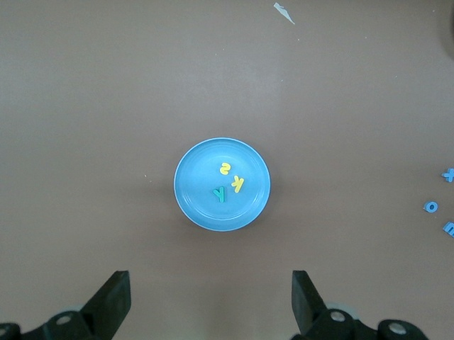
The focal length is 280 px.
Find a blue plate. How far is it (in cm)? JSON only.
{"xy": [221, 182], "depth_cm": 58.4}
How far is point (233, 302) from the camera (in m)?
0.64
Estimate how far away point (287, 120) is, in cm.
57.0
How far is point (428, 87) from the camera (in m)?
0.56
